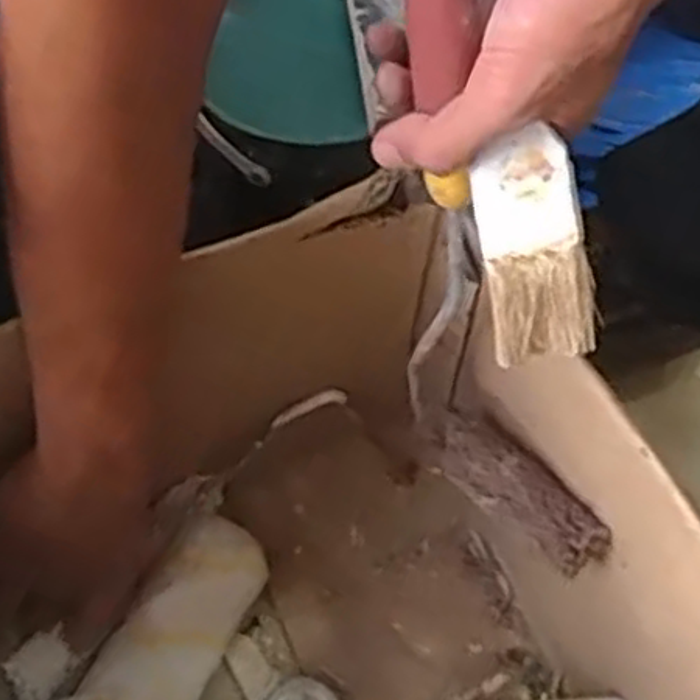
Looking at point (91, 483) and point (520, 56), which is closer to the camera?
point (520, 56)

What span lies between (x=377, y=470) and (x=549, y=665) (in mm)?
153

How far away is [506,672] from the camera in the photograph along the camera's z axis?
1.981 feet

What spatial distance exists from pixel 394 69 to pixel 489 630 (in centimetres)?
38.4

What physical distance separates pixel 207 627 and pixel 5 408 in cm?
19.9

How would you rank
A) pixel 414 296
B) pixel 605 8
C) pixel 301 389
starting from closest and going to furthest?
pixel 605 8, pixel 414 296, pixel 301 389

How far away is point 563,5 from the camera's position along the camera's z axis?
29.8 centimetres

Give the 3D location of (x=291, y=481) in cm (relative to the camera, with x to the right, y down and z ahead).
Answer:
(-3.9, 8.4, 64.6)

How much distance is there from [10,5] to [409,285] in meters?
0.288

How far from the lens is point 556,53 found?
30.5 cm

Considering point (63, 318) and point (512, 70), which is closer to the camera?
point (512, 70)

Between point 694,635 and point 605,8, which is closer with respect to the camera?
point 605,8

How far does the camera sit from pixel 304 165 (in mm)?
528

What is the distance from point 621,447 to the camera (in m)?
0.421

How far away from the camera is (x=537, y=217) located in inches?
13.91

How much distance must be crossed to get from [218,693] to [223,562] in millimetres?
79

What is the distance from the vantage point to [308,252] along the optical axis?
475 mm

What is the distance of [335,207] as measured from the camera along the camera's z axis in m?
0.449

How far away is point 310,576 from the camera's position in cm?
63.6

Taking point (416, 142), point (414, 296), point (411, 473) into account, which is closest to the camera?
point (416, 142)

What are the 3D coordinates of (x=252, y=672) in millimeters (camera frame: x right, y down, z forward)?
(-60, 191, 604)

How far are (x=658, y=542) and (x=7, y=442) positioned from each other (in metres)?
0.296

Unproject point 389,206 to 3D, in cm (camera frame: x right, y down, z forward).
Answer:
(1.8, -6.8, 45.1)
